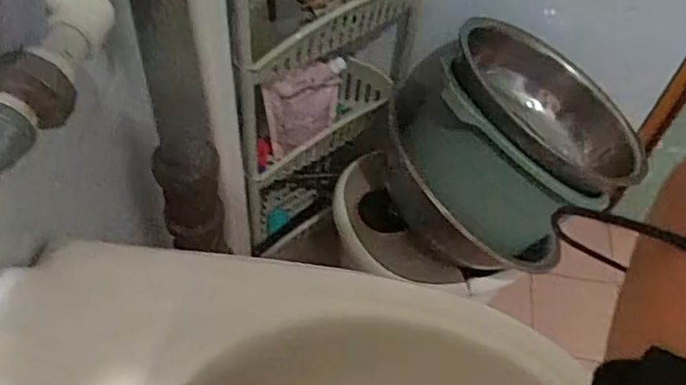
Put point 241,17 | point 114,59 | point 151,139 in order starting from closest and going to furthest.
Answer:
point 114,59 < point 151,139 < point 241,17

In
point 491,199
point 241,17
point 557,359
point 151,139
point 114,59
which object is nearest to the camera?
point 557,359

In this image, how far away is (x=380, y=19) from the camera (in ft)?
3.659

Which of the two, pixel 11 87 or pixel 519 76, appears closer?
pixel 11 87

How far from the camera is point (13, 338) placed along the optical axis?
416mm

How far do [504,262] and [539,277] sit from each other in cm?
7.4

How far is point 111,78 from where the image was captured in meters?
0.594

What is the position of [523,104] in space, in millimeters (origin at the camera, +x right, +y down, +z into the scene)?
(356, -175, 1221)

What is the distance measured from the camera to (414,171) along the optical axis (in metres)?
0.962

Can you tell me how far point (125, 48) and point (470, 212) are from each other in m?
0.647

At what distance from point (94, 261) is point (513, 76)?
904 millimetres

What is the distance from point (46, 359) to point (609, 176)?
0.867 meters

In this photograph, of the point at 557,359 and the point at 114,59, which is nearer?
the point at 557,359

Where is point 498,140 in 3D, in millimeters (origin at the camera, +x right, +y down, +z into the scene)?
(241, -80, 953)

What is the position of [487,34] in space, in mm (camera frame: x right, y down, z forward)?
(250, -274, 1070)

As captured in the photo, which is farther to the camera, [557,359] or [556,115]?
[556,115]

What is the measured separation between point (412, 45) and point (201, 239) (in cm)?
66.6

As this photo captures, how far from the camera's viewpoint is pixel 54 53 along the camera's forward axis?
0.346 metres

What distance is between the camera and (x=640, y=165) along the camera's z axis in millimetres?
1019

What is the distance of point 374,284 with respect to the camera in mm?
497

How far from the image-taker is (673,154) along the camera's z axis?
1379 millimetres

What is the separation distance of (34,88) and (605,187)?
2.965 feet

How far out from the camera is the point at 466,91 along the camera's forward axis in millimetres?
963
